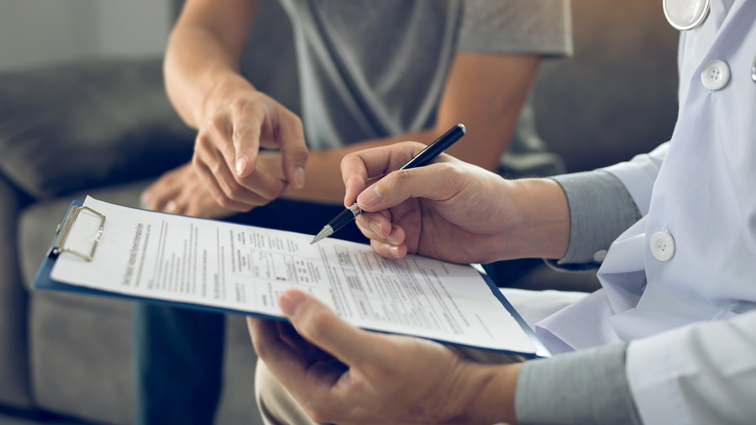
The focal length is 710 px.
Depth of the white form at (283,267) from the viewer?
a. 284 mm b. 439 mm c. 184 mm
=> b
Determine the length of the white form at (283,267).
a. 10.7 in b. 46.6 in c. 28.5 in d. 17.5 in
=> a
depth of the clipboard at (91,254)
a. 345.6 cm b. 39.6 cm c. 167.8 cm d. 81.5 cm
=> b
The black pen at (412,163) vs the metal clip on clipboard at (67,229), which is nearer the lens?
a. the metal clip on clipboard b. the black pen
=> a
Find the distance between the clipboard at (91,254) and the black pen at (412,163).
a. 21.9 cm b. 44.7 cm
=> a
